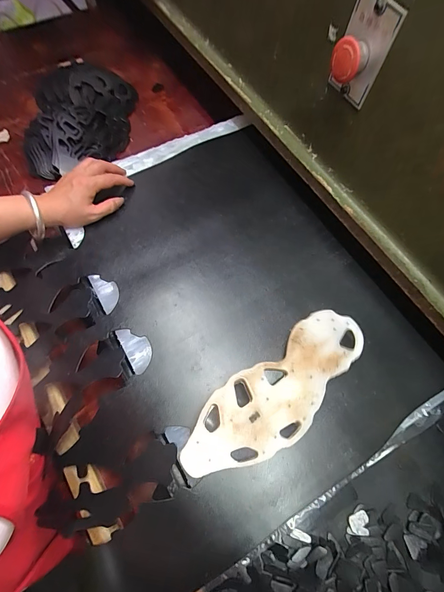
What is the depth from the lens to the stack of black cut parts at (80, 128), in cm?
57.5
